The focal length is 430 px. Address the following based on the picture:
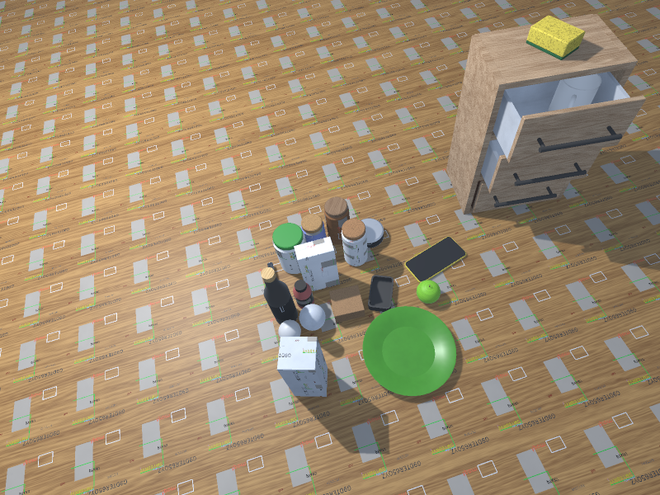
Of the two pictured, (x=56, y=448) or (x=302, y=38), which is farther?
(x=302, y=38)

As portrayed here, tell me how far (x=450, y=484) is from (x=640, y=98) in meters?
0.866

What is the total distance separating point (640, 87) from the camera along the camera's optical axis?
1.466m

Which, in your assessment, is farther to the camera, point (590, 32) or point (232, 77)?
point (232, 77)

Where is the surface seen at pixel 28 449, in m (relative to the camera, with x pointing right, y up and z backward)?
(-0.712, -0.477, -1.020)

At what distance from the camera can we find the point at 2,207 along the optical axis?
1452 mm

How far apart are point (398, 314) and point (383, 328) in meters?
0.054

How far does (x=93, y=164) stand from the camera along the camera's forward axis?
1521mm

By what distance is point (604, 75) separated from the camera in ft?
3.082

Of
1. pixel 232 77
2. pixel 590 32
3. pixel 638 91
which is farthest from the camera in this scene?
pixel 232 77

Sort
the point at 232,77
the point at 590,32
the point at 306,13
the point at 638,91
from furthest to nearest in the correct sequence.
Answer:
1. the point at 306,13
2. the point at 232,77
3. the point at 638,91
4. the point at 590,32

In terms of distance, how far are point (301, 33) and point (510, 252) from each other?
50.59 inches

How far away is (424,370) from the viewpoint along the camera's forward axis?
102.5 centimetres

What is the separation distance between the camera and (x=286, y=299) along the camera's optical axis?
1.021 meters

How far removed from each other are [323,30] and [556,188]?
46.38 inches

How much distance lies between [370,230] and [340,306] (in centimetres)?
24.8

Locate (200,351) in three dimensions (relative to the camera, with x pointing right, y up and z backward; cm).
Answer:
(-33.2, -26.8, -110.9)

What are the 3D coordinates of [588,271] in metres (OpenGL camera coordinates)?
(0.673, -0.063, -1.124)

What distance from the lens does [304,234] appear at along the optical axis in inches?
45.64

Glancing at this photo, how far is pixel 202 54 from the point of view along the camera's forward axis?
71.59 inches

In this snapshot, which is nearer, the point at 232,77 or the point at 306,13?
the point at 232,77

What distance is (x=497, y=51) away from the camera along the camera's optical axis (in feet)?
3.087

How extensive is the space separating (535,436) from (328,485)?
0.458 metres
